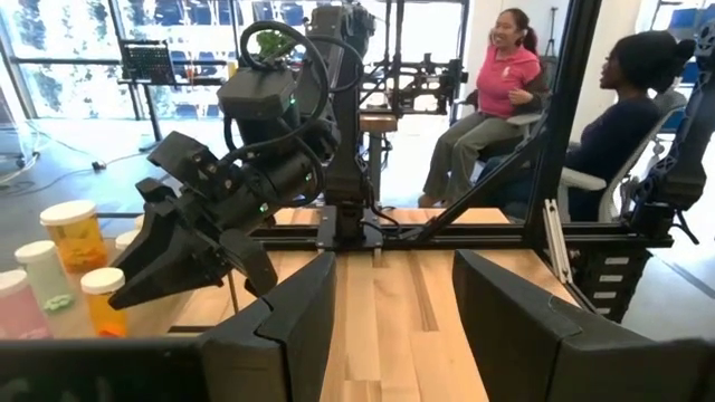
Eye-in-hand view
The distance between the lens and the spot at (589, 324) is 0.06 m.
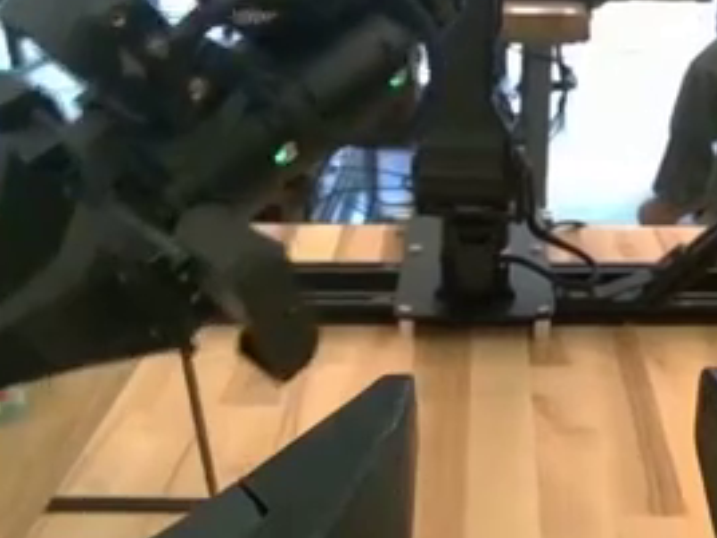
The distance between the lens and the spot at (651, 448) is 0.55 m.
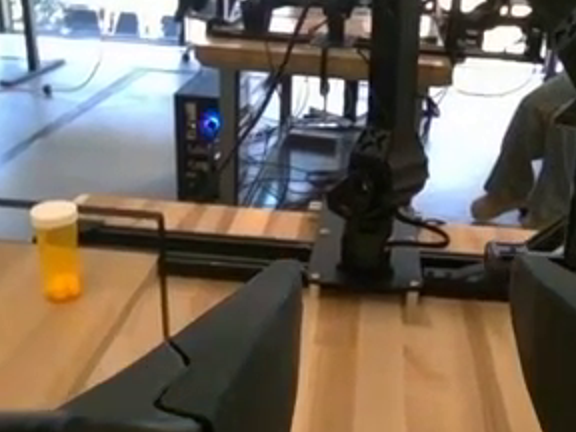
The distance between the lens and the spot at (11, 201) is 2.57 m.
